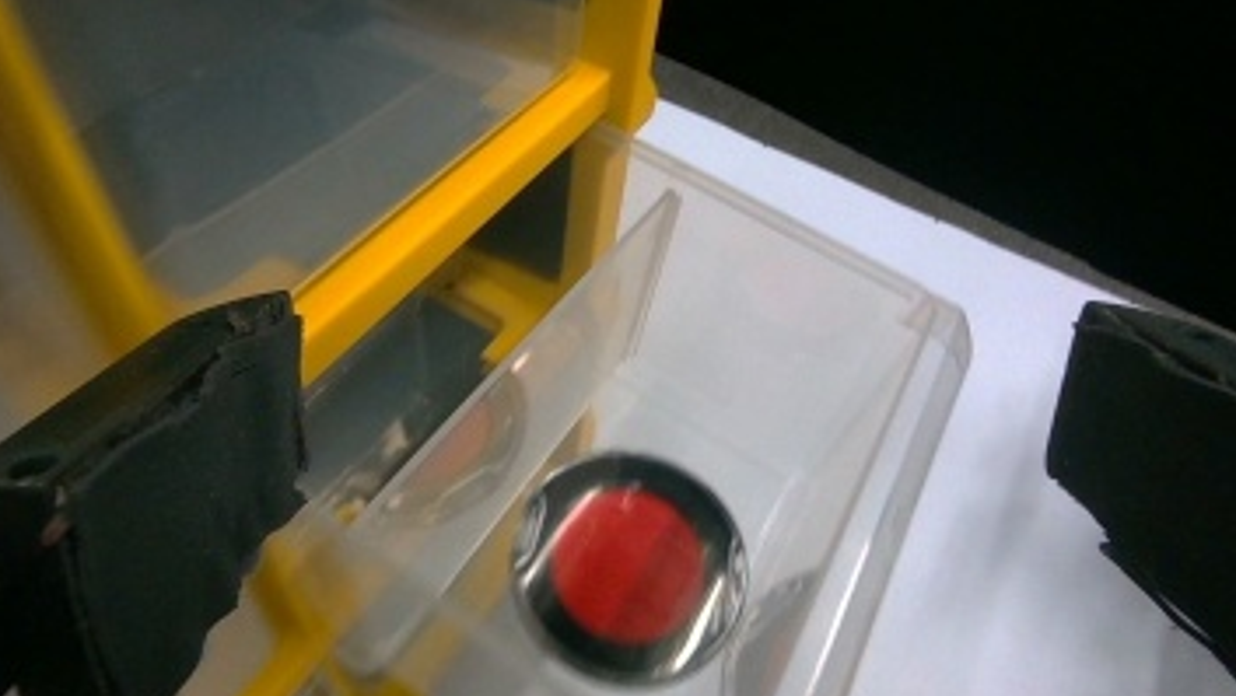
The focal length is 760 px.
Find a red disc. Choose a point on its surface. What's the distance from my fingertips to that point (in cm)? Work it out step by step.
Where the fingertips would meet: at (670, 348), depth: about 11.4 cm
Red disc: at (628, 550), depth: about 19.8 cm
Ahead = object depth - fingertip depth = 19.8 - 11.4 = 8.4 cm
Right of the fingertips: about -0.4 cm
Down from the fingertips: about 5.9 cm
Distance = sqrt(ahead^2 + right^2 + down^2) = sqrt(8.4^2 + (-0.4)^2 + 5.9^2) = 10.3 cm
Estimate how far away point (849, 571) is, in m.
0.130
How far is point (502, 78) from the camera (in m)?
0.159
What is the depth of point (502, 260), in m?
0.256
